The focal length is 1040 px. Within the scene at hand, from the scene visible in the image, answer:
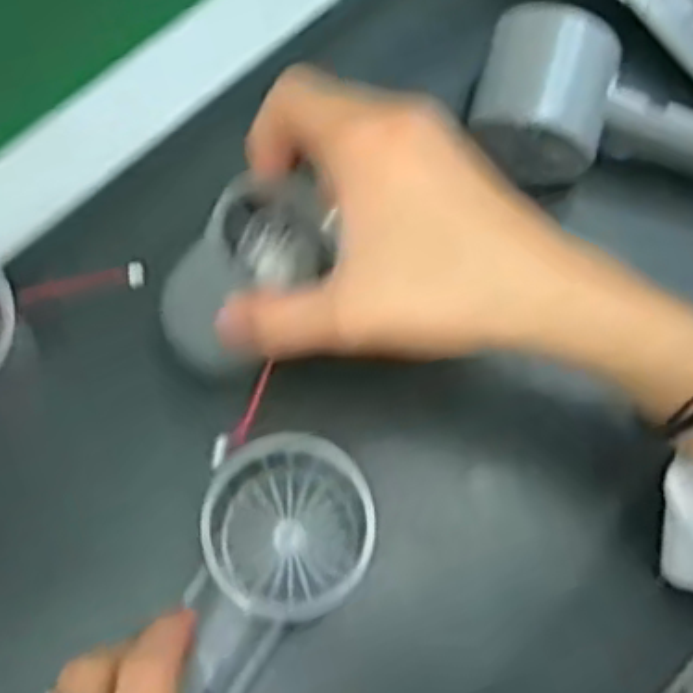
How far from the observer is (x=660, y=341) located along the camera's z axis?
1.065 feet

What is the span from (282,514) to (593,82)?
0.212 meters

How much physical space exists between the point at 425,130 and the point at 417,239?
3.6 centimetres

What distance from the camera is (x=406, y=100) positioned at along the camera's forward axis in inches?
13.18

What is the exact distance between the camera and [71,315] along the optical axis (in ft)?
1.410

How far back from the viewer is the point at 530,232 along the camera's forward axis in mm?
328

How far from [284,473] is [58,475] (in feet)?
0.304

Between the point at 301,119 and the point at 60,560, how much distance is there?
0.204 m

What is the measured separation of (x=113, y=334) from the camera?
1.437 feet

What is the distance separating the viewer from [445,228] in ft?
1.048

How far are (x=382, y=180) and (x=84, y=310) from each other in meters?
0.167

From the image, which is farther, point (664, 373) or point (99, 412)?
point (99, 412)

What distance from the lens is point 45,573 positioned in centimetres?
42.3

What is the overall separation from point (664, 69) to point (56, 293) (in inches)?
11.10

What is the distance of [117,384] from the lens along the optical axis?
43.8cm

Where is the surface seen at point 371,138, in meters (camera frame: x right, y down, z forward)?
(0.008, -0.066, 0.323)

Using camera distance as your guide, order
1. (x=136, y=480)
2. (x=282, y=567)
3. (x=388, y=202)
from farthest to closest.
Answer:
1. (x=136, y=480)
2. (x=282, y=567)
3. (x=388, y=202)

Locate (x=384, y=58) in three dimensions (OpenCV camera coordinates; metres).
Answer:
(0.018, -0.135, 0.477)

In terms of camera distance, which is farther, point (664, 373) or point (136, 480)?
point (136, 480)

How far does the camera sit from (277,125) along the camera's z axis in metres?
0.350

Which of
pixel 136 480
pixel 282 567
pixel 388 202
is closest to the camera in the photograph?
pixel 388 202

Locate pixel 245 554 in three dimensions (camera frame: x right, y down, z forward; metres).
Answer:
(-0.037, 0.077, 0.401)
